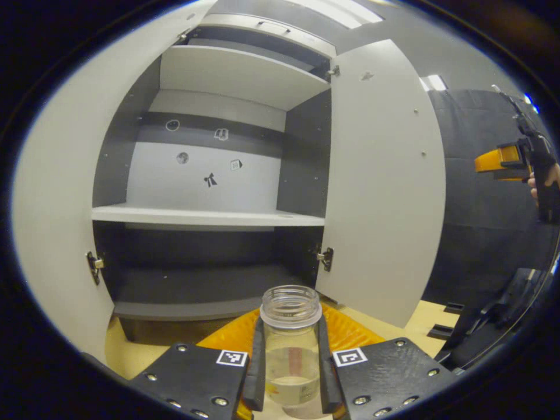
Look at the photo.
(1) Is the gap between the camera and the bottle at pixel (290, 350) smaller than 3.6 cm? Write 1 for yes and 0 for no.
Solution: 0
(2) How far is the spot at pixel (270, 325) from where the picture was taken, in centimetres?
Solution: Approx. 9.5 cm
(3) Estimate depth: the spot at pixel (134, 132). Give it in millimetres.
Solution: Approx. 357 mm
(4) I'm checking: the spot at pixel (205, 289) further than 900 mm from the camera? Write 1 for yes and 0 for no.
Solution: 0
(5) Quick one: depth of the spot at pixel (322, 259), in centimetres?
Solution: Approx. 41.3 cm
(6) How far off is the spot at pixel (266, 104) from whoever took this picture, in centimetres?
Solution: Approx. 60.7 cm
